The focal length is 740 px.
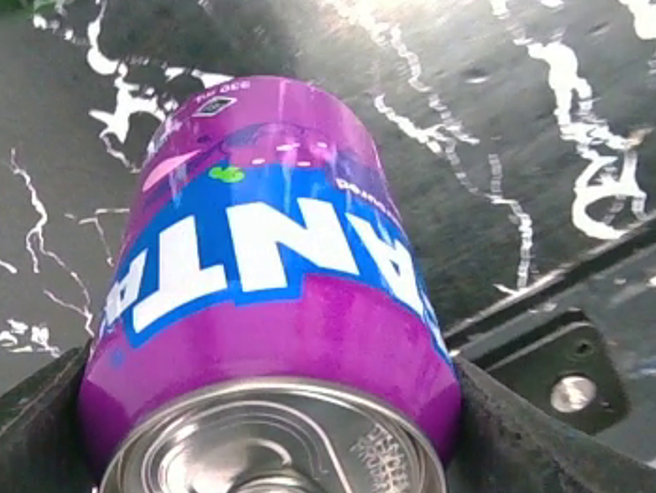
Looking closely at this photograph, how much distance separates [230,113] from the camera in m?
0.164

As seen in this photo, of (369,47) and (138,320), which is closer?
(138,320)

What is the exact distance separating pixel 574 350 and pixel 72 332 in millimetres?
216

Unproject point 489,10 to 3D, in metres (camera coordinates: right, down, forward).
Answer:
(0.054, -0.079, 0.255)

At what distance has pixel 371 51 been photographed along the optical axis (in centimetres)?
25.4

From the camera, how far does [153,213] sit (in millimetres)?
137

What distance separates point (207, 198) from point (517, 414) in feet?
0.207

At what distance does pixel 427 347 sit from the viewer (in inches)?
4.51

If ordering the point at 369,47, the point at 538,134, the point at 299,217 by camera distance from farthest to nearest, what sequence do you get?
the point at 538,134 → the point at 369,47 → the point at 299,217

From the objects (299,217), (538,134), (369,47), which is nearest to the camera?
(299,217)

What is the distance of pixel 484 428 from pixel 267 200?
0.051m

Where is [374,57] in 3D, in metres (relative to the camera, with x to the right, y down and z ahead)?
(0.016, -0.064, 0.256)

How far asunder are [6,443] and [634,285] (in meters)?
0.291

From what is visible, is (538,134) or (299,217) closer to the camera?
(299,217)

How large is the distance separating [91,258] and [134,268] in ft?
0.519

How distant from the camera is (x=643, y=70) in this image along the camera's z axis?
275 millimetres

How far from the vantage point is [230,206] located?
4.98 inches

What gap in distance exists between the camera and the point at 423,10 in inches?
9.87

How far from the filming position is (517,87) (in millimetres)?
270

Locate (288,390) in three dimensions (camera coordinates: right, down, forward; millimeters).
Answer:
(-5, 19, 98)

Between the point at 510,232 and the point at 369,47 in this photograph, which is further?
the point at 510,232

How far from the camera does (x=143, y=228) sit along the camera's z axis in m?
0.135

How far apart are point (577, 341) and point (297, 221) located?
241 mm
